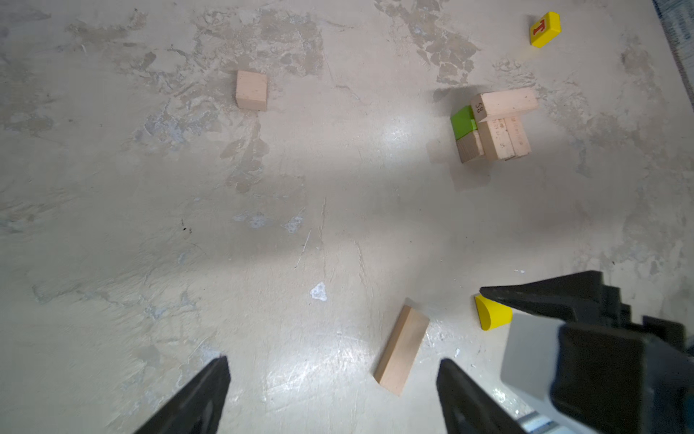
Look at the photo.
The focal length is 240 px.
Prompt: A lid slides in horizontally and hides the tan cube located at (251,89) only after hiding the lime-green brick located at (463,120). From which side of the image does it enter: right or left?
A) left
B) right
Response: B

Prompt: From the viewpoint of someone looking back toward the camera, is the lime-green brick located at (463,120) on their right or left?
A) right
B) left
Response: B

